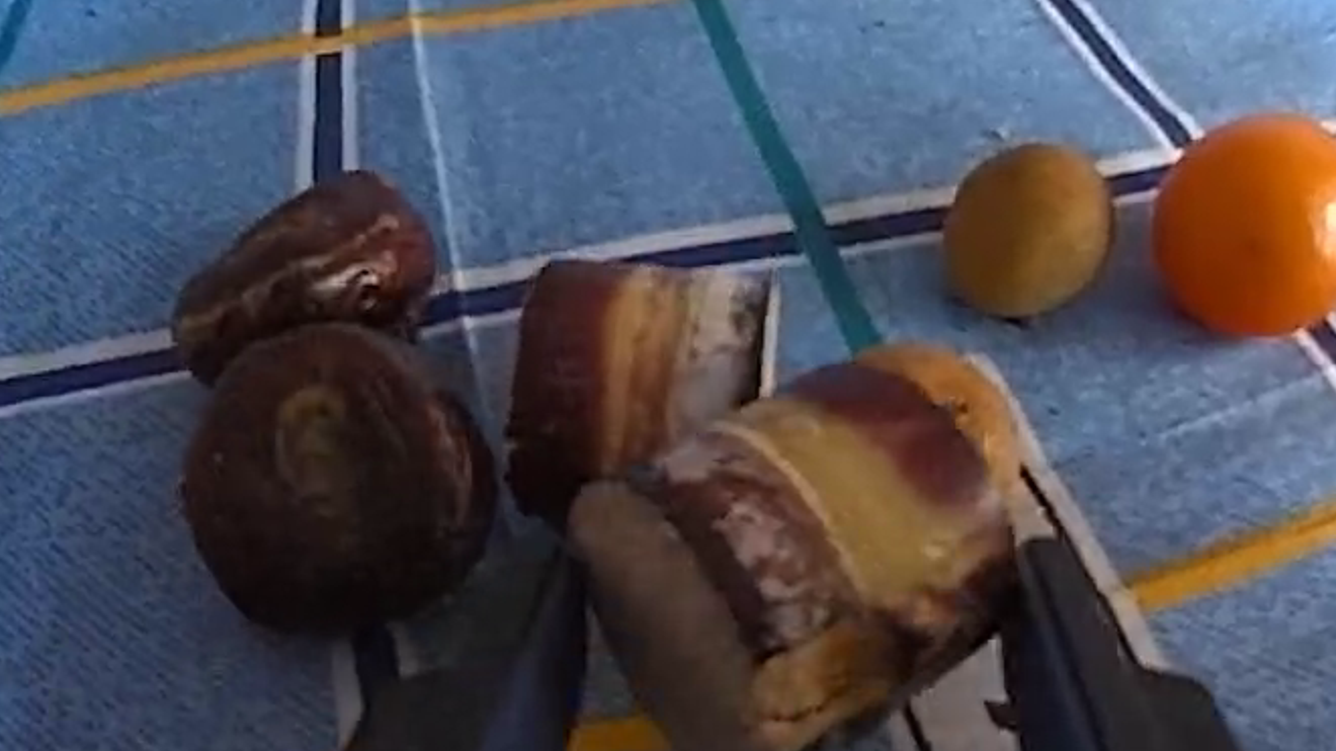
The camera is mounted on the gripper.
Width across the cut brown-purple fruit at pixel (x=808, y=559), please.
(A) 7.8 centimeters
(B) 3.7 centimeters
(B)
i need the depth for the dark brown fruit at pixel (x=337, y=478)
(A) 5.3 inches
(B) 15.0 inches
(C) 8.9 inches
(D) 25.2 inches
(A)
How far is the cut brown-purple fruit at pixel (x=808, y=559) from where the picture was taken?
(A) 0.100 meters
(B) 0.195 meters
(A)
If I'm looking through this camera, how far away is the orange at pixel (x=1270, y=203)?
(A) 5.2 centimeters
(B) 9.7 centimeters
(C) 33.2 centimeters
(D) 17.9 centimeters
(D)
